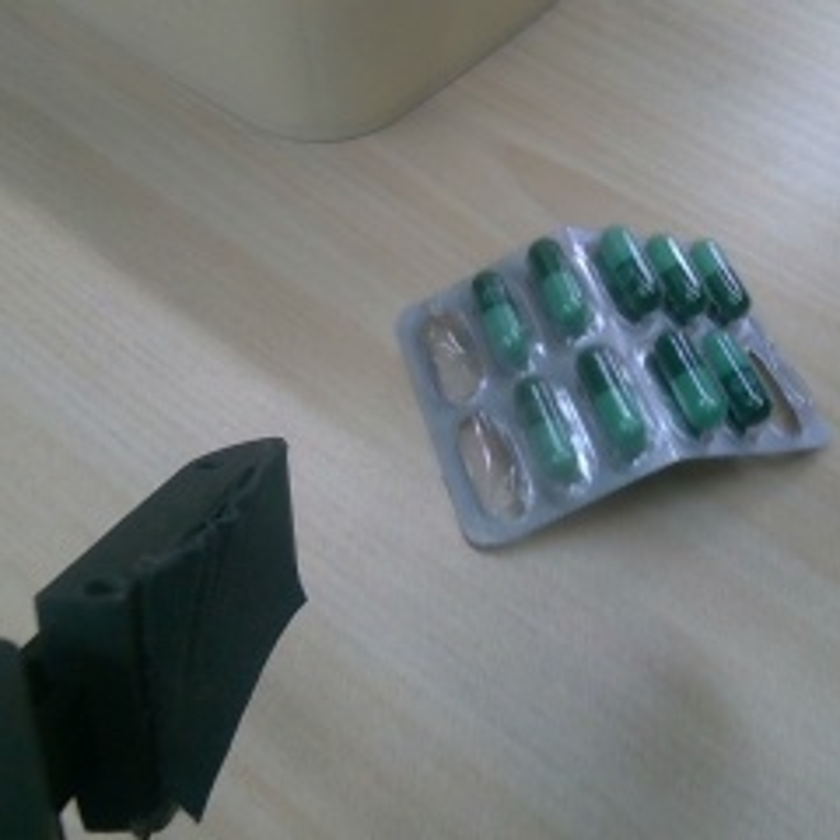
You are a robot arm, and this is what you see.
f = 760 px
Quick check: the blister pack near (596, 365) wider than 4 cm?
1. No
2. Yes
2. Yes
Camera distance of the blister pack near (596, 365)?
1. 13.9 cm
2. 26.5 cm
1. 13.9 cm
